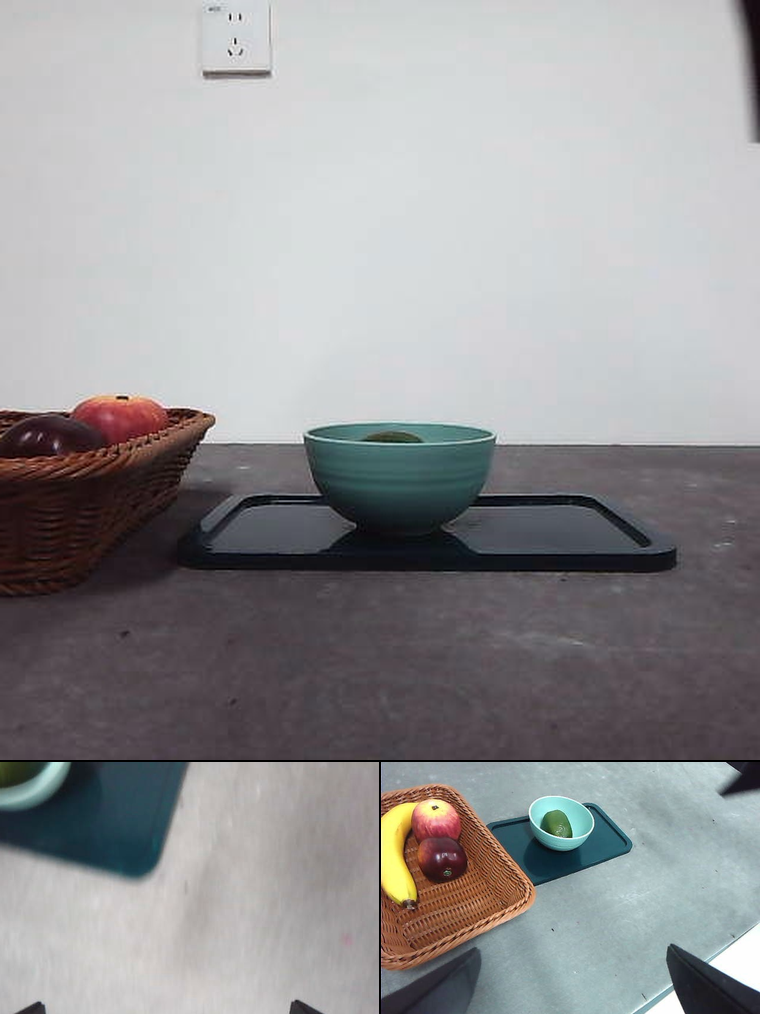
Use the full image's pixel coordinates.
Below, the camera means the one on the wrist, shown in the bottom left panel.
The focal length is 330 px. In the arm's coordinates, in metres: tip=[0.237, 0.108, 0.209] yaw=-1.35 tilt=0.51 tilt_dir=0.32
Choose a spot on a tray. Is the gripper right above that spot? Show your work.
Tray: at (111, 823)
Where the gripper would land: (176, 991)
Offset right in the picture ≈ -0.064 m
Offset up in the picture ≈ 0.158 m
Picture right, in the arm's axes = (cos(yaw), sin(yaw)) = (cos(-1.35), sin(-1.35)) = (0.219, -0.976)
Picture up, in the arm's axes = (-sin(yaw), cos(yaw)) = (0.976, 0.219)
Move = offset right × picture right + offset up × picture up = -0.064 × (0.219, -0.976) + 0.158 × (0.976, 0.219) = (0.140, 0.097) m
New position = tip + move = (0.237, 0.108) + (0.140, 0.097) = (0.377, 0.205) m
Length of the move = √(0.140² + 0.097²) = 0.170 m
Lined up (within 0.02 m)? 0.170 ≥ 0.02, so no
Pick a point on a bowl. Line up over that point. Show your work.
Bowl: at (6, 794)
Where the gripper would land: (176, 991)
Offset right in the picture ≈ -0.137 m
Offset up in the picture ≈ 0.156 m
Picture right, in the arm's axes = (cos(yaw), sin(yaw)) = (cos(-1.35), sin(-1.35)) = (0.219, -0.976)
Picture up, in the arm's axes = (-sin(yaw), cos(yaw)) = (0.976, 0.219)
Move = offset right × picture right + offset up × picture up = -0.137 × (0.219, -0.976) + 0.156 × (0.976, 0.219) = (0.122, 0.168) m
New position = tip + move = (0.237, 0.108) + (0.122, 0.168) = (0.359, 0.276) m
Length of the move = √(0.122² + 0.168²) = 0.208 m
Already lined up (within 0.02 m)? 0.208 ≥ 0.02, so no
